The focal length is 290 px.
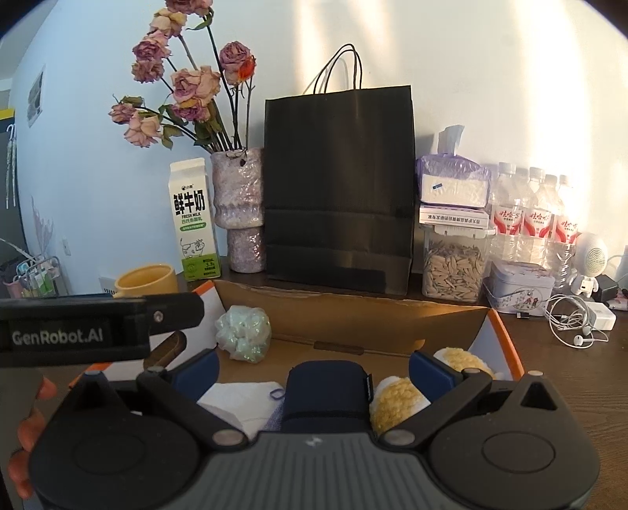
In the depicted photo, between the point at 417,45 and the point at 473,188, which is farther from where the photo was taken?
the point at 417,45

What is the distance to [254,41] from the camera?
468 millimetres

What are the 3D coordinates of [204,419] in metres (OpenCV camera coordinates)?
(-0.026, 0.032, 0.061)

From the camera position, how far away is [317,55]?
44.7 cm

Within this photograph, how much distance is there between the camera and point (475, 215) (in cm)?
33.8

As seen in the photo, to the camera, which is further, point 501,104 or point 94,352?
point 501,104

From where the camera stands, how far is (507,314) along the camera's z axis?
37.8 centimetres

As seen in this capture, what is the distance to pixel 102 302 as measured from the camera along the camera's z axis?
0.297ft

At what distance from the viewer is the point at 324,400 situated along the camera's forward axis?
0.211 metres

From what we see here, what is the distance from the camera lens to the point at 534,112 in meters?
0.345

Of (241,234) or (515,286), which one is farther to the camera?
(241,234)

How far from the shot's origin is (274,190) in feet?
1.581

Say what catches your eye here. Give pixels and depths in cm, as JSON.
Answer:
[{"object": "ball", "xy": [243, 334], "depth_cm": 29.8}, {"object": "box", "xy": [353, 310], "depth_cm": 30.7}]

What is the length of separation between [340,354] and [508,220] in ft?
1.179

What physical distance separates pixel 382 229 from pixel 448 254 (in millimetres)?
108

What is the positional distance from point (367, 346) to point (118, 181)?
0.950 meters

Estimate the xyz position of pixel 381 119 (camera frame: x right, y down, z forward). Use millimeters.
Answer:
(97, -240, 372)

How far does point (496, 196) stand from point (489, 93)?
0.633 feet
